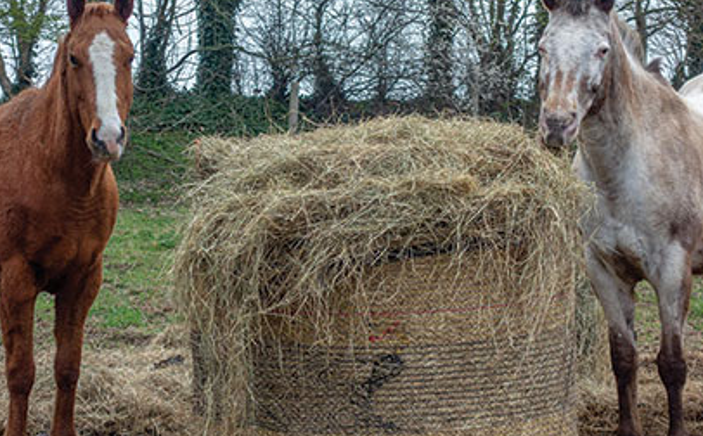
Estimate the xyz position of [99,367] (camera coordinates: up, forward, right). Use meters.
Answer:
(-0.85, 5.40, -1.42)

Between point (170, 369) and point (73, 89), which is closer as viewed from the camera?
point (73, 89)

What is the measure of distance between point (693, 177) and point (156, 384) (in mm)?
3029

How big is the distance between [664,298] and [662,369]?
332 mm

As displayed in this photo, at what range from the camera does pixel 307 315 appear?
3624 millimetres

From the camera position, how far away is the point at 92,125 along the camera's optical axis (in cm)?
365

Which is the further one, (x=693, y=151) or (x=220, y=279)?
(x=693, y=151)

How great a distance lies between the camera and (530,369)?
12.2 feet

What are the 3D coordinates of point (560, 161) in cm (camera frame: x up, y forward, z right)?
(23, 389, 85)

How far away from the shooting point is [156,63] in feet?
42.2

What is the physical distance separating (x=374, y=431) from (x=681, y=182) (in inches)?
73.2

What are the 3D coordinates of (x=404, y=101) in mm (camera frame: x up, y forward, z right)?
(1519, 12458, 686)

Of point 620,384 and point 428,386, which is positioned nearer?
point 428,386

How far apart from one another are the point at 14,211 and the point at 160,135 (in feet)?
30.4

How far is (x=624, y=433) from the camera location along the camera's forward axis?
4397mm

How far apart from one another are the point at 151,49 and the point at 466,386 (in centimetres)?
1015

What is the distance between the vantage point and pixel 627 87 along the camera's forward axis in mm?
4355

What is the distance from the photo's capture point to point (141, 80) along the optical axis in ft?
42.6

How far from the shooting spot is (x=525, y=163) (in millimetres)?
3793

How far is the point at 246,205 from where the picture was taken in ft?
12.1

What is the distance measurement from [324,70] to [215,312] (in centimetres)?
954

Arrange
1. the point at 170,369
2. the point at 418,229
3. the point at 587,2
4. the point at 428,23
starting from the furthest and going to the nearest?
1. the point at 428,23
2. the point at 170,369
3. the point at 587,2
4. the point at 418,229

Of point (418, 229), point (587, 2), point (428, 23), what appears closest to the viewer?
point (418, 229)
